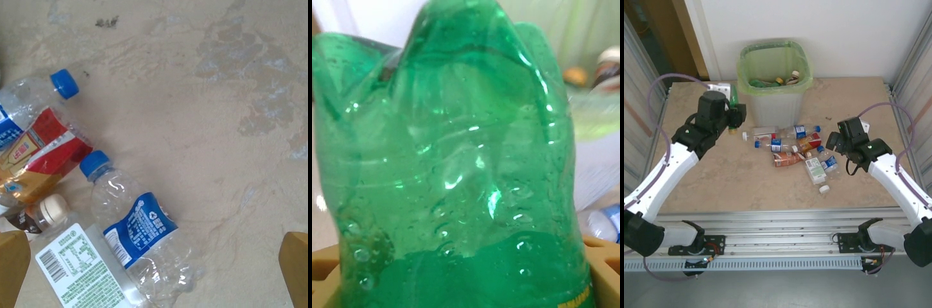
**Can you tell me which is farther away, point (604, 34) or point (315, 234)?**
Point (315, 234).

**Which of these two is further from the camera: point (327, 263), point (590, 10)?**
Point (590, 10).

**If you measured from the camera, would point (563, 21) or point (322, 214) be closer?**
Point (563, 21).

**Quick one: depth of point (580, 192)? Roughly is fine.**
31 centimetres.

